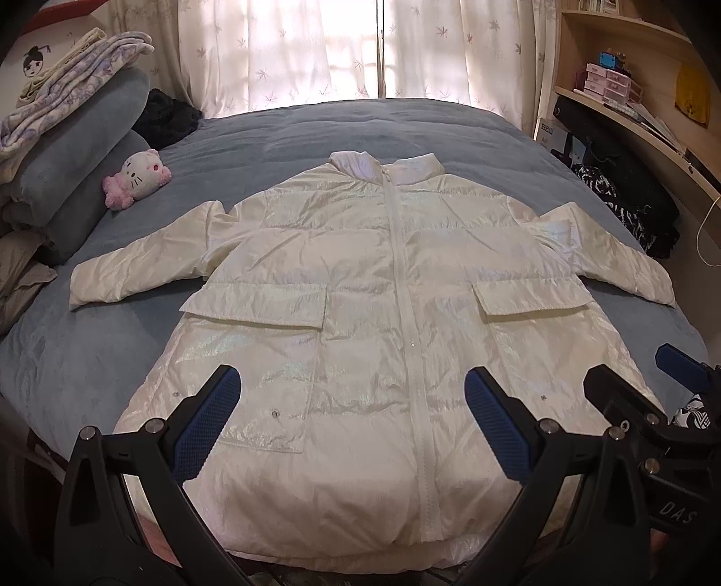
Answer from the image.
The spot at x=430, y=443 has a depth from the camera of 23.1 centimetres.
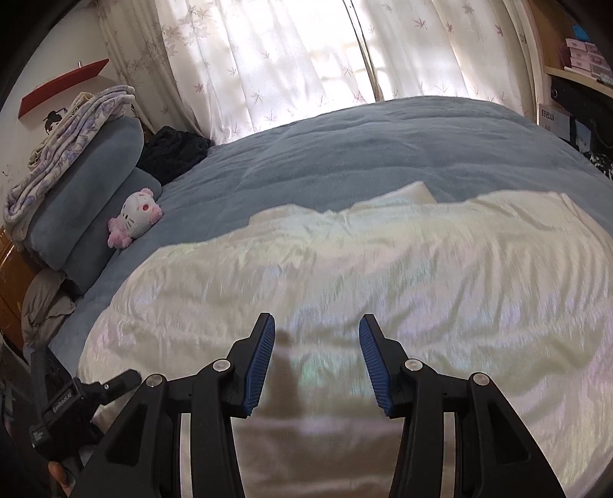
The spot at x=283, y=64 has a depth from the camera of 108.1 centimetres.
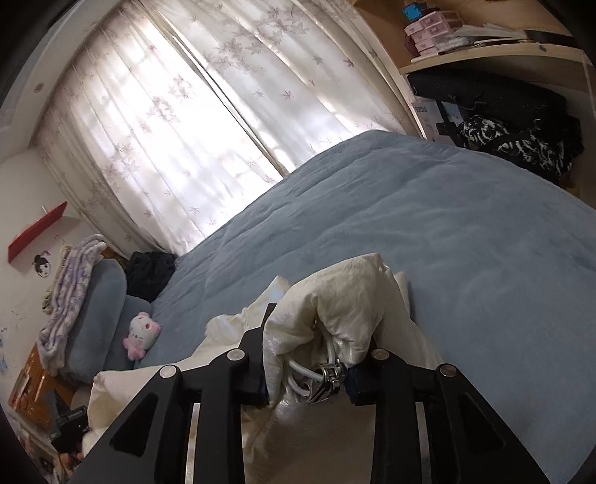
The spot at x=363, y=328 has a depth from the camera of 8.2 centimetres.
